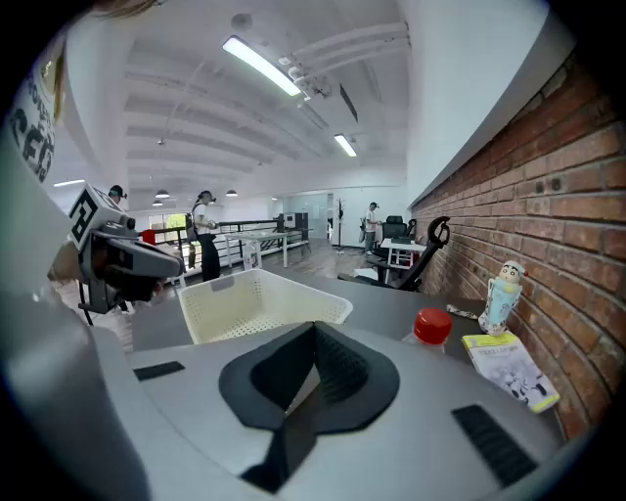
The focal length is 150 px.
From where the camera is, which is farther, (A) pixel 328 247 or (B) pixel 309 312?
(A) pixel 328 247

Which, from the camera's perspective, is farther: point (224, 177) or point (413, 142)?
point (224, 177)

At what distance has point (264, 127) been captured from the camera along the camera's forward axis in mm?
3271

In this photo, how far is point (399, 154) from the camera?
12.075 feet

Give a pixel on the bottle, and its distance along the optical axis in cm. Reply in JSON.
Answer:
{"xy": [432, 328], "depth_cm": 9.2}

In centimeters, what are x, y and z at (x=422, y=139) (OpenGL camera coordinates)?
(122.5, 126.3, -124.7)

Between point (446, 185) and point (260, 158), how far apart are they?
19.941 feet

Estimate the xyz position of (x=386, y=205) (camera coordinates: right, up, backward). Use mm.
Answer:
(2245, 1358, -4307)

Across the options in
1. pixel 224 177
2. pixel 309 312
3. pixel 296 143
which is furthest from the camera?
pixel 224 177

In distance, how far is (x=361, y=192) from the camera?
463.9 cm

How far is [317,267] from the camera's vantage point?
3.25 meters

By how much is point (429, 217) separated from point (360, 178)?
136.77 inches

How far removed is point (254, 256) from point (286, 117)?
377.1 cm

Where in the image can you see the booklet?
(509, 368)

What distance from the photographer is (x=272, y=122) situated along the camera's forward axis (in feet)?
9.40

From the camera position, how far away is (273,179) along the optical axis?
603.9 cm

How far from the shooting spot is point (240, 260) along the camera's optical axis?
3.65 metres

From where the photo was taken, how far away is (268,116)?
2638mm

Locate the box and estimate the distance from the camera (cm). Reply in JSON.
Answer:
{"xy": [258, 297], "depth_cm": 48.0}

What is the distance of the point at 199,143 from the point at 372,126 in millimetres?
4721
